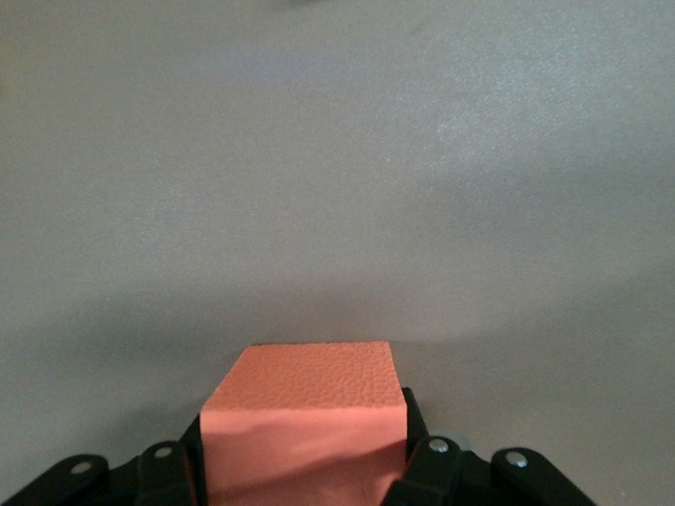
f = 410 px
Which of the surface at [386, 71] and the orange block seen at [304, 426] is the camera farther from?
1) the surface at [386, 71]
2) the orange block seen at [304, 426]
1
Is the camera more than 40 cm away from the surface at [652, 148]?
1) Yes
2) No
2
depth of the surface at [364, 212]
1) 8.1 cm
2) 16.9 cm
2
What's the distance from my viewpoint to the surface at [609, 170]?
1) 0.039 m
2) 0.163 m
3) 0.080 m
2
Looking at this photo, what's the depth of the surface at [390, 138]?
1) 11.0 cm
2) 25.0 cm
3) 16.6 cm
3
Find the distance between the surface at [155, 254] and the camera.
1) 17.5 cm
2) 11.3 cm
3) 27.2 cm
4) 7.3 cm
1
